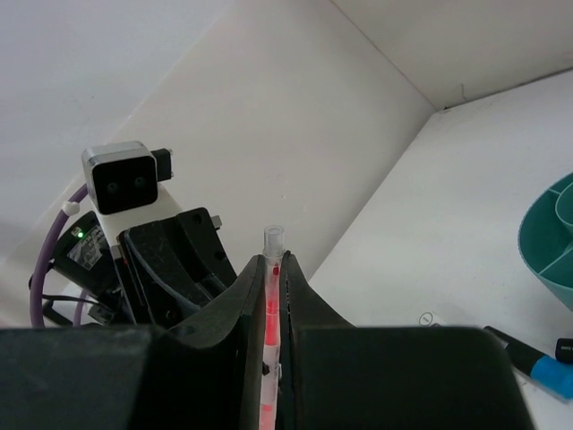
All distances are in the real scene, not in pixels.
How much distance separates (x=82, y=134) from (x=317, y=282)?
0.600m

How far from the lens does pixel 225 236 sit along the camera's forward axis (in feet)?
2.693

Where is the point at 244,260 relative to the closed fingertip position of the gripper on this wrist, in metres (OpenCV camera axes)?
(-0.097, 0.081, 0.686)

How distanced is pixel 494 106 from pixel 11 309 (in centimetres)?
107.3

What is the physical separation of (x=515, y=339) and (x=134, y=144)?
402 millimetres

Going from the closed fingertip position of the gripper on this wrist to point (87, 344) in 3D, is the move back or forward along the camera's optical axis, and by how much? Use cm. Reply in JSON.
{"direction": "back", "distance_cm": 11.6}

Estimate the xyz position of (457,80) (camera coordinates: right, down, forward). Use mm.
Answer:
(397, -322, 823)

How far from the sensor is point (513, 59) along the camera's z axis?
681 mm

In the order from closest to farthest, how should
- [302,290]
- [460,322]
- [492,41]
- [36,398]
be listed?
1. [36,398]
2. [302,290]
3. [460,322]
4. [492,41]

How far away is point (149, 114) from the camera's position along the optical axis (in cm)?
77.4

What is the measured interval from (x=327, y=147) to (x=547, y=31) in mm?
469

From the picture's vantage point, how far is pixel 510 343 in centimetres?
36.1

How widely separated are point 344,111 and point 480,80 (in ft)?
1.015

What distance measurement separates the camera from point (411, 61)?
0.872 meters

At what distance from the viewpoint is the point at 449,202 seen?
0.619m

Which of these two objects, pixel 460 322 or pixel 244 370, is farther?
pixel 460 322

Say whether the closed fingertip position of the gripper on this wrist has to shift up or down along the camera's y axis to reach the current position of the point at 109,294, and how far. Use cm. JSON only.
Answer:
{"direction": "down", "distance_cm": 4.6}

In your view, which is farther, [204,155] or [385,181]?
[385,181]

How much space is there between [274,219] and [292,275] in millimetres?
738

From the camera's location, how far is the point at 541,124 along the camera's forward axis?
565 millimetres

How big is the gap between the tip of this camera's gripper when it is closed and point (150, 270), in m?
0.100

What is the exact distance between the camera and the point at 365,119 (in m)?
0.907

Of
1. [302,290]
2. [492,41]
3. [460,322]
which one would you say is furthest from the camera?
[492,41]

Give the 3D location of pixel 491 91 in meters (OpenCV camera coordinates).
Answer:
(0.454, -0.281, 0.783)

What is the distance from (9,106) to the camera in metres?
0.706

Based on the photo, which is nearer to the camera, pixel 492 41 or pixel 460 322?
pixel 460 322

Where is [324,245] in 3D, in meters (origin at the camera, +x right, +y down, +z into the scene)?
(0.091, 0.069, 0.886)
